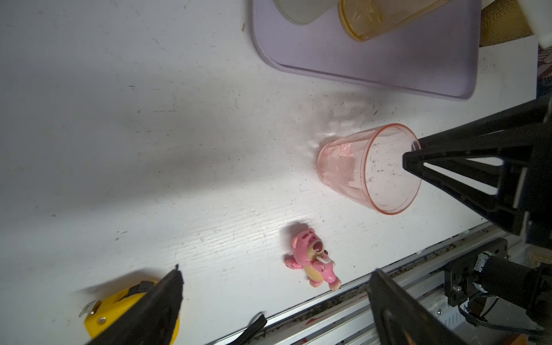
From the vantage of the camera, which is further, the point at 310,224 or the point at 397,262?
the point at 397,262

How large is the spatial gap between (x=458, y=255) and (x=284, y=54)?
43.8cm

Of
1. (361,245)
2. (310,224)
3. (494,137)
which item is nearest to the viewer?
(494,137)

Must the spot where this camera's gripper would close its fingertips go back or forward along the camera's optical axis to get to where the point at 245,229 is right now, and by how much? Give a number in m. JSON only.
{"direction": "forward", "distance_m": 0.106}

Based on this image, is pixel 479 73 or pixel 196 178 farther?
pixel 479 73

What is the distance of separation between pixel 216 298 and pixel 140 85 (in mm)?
196

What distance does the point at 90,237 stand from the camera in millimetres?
153

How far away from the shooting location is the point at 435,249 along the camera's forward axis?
1.116 feet

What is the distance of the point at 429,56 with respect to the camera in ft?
0.945

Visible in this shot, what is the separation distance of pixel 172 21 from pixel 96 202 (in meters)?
0.152

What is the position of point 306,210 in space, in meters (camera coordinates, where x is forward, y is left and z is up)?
(0.226, -0.036, -0.046)

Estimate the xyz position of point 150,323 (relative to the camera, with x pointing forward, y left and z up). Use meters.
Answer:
(0.071, 0.046, -0.054)

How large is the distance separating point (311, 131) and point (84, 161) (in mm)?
205

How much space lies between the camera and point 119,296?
15.3cm

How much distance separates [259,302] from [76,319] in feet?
0.501

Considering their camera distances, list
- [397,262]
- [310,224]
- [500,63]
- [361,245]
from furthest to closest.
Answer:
[500,63] → [397,262] → [361,245] → [310,224]

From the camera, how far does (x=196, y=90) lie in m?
0.175

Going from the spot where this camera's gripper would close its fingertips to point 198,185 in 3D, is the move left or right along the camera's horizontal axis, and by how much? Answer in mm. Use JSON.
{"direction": "left", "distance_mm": 70}

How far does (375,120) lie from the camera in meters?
0.259

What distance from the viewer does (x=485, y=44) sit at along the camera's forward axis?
1.072 ft

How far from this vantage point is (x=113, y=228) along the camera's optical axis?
0.519 ft

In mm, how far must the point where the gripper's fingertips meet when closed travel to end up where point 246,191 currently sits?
112

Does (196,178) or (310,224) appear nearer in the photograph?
(196,178)

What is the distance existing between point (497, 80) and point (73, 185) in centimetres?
64.3

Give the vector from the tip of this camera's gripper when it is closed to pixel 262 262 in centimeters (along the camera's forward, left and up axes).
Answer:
(11.6, 1.3, -4.4)

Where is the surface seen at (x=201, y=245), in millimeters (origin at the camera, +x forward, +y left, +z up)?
(185, 70, -70)

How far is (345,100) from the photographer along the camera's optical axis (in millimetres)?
238
